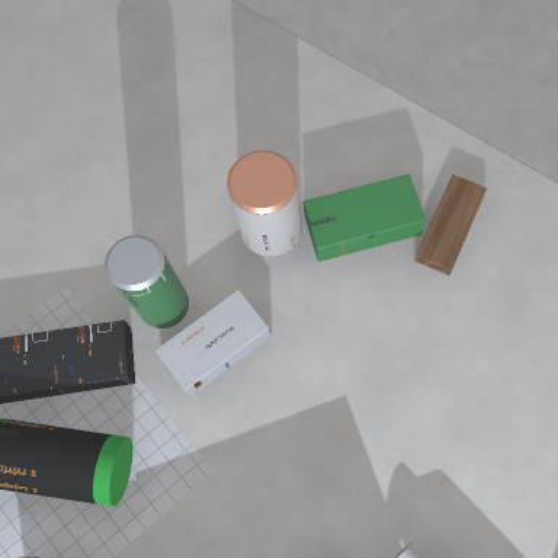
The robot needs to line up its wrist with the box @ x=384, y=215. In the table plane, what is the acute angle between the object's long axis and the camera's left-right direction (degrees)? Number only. 14
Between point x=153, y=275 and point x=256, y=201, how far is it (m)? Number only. 0.117
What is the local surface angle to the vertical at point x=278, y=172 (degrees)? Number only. 90
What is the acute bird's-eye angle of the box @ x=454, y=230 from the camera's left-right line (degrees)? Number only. 64
